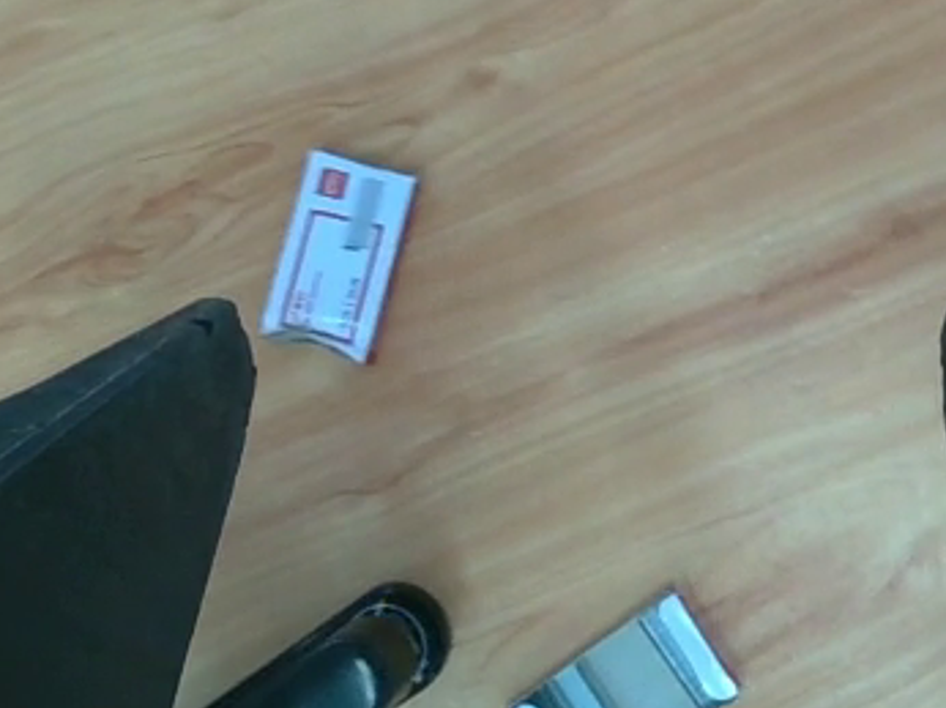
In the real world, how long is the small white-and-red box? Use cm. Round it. 6cm
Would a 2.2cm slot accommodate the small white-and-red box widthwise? nope
